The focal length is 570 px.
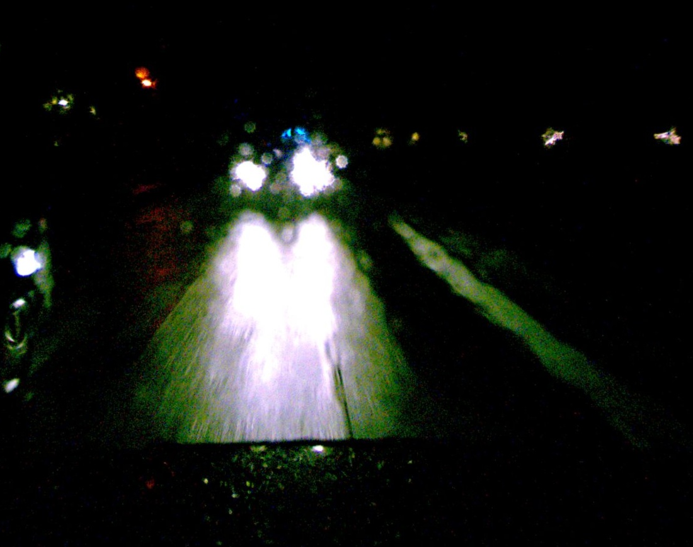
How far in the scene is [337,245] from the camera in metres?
9.46

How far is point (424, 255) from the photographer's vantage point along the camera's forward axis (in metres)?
8.00

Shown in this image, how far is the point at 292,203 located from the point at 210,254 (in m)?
5.28

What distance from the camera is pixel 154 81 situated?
26.7m

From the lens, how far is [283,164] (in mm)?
13752

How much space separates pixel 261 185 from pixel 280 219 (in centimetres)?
157

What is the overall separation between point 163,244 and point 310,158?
5.76m

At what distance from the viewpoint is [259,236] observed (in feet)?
34.3

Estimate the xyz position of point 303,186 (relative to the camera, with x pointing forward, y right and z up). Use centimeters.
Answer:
(1474, -109, 221)

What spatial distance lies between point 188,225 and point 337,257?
4927 millimetres

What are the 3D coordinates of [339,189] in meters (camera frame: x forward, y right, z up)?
(19.46, -0.23, 2.78)

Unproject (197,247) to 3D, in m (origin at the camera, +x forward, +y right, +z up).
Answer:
(9.57, -2.50, 0.41)

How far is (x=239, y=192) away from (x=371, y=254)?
12.2m

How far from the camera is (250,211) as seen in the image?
14.4 m

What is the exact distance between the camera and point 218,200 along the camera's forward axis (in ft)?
56.5

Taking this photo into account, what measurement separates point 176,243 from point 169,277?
2.70 metres

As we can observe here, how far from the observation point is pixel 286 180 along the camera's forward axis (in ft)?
47.9

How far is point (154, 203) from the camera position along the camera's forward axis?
1667 cm
